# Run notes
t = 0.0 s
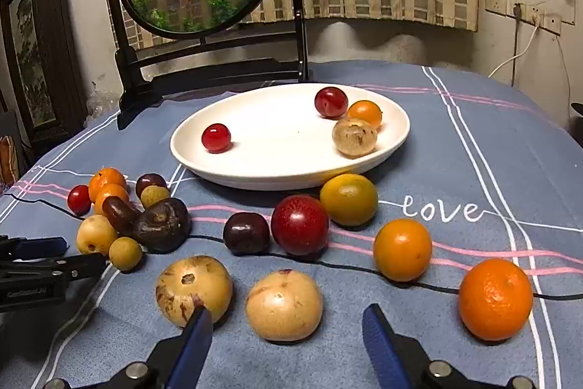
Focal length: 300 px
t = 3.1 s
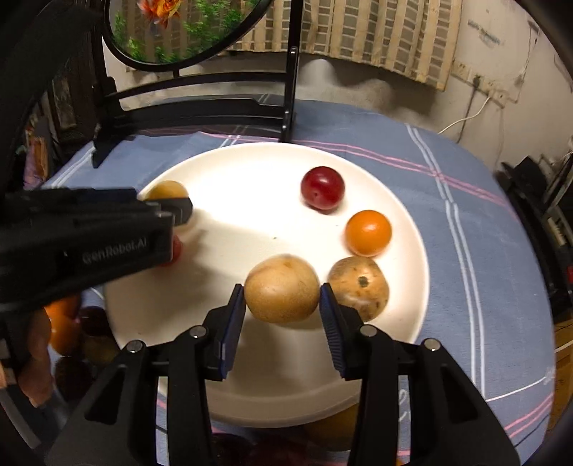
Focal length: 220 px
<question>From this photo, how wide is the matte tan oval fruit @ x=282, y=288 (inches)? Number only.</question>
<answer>1.5</answer>
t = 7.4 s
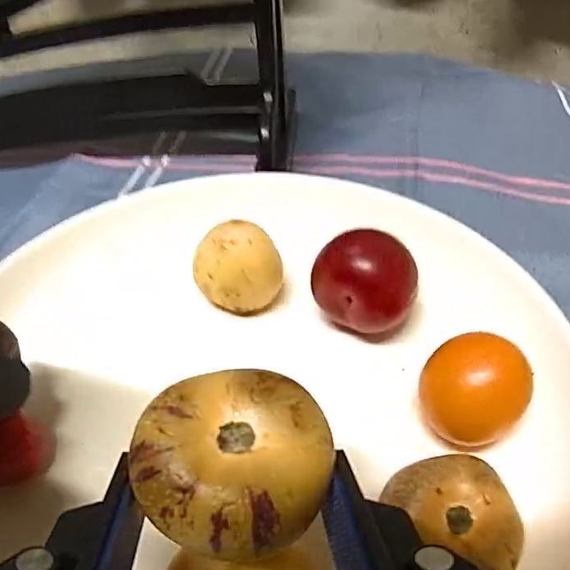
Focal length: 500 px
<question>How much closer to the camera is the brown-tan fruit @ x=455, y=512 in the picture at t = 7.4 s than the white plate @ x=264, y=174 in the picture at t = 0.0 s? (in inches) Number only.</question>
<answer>3.8</answer>
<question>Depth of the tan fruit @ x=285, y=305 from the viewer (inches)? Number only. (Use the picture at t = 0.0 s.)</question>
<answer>5.7</answer>
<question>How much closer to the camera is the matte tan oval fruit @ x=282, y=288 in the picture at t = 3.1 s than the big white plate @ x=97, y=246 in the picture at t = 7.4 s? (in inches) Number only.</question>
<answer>5.0</answer>
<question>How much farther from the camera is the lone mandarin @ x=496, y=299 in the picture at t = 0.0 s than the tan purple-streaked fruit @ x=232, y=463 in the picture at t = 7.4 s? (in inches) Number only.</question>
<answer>1.0</answer>
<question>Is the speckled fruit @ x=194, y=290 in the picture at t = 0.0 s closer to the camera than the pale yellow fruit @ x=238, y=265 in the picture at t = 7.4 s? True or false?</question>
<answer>True.</answer>
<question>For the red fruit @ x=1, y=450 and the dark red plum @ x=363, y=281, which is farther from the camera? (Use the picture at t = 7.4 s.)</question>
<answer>dark red plum</answer>
